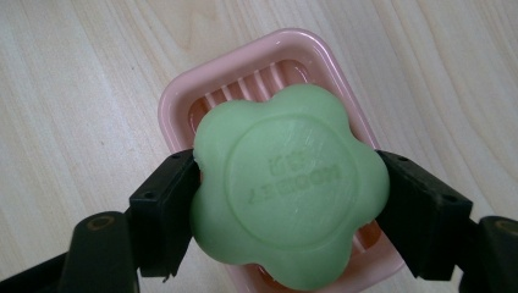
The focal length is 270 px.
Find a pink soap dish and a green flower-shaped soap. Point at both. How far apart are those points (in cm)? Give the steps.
Pink soap dish: pixel (286, 59), depth ≈ 12.4 cm
Green flower-shaped soap: pixel (293, 189), depth ≈ 7.1 cm
Gap in the image plane ≈ 5.2 cm
Depth gap = 12.4 − 7.1 = 5.3 cm
Straight-line distance = √(gap in the image plane² + depth gap²) = √(5.2² + 5.3²) = 7.4 cm
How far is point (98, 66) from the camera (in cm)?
15.2
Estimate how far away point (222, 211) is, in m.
0.074
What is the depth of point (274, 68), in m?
0.125
